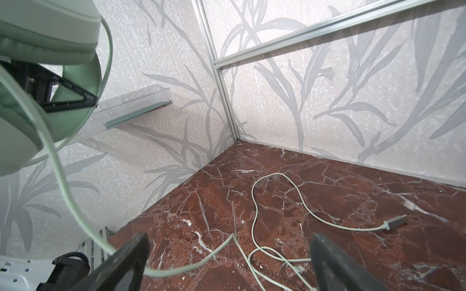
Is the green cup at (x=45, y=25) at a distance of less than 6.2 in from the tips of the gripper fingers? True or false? False.
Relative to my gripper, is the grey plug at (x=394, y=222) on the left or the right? Right.
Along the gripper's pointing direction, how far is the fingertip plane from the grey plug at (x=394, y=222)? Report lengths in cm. About 17.7 cm.
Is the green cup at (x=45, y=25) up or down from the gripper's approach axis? Up.
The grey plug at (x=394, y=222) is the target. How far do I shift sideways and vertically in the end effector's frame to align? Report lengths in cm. 35.8 cm to the right; 20.1 cm down.
